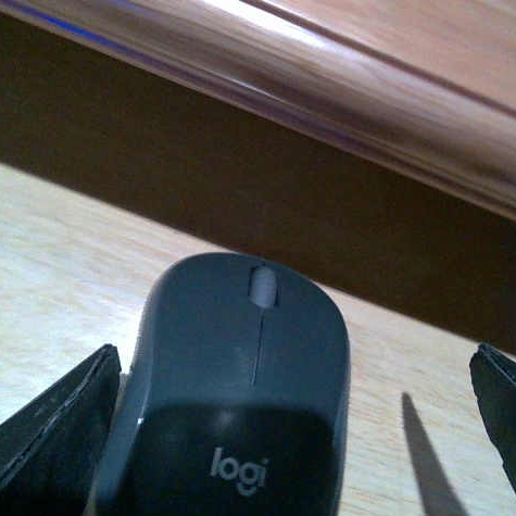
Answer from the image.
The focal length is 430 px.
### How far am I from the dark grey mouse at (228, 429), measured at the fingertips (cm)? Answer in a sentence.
The Euclidean distance from the gripper fingertips to the dark grey mouse at (228, 429) is 2.2 cm.

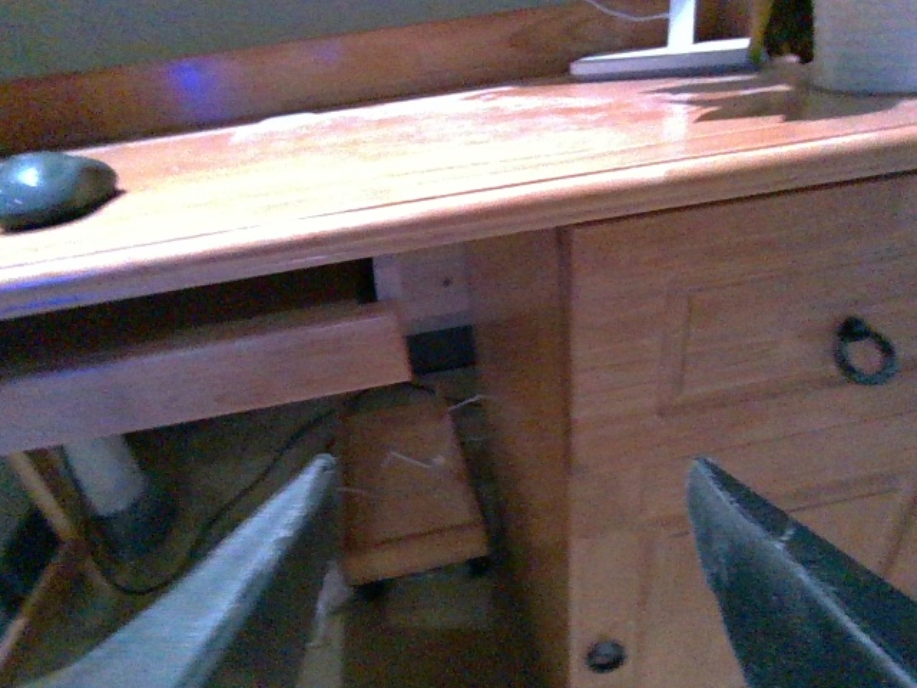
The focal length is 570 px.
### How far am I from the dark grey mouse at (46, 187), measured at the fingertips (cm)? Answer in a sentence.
The Euclidean distance from the gripper fingertips to the dark grey mouse at (46, 187) is 38.1 cm.

